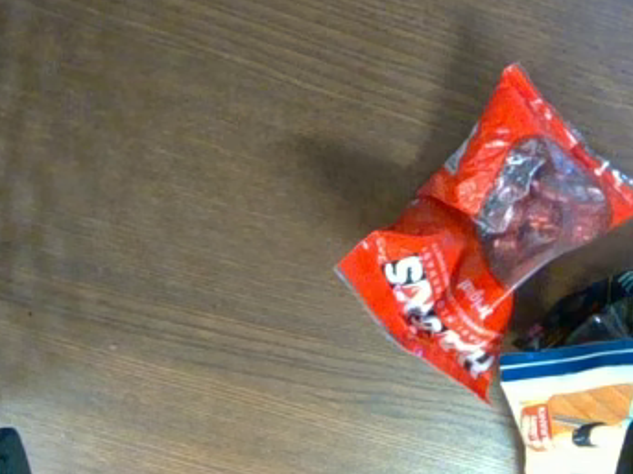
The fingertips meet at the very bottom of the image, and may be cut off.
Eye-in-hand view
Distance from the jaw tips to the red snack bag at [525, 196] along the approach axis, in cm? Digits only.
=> 21.7
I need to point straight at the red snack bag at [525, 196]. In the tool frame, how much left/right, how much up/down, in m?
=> 0.101 to the right / 0.040 down
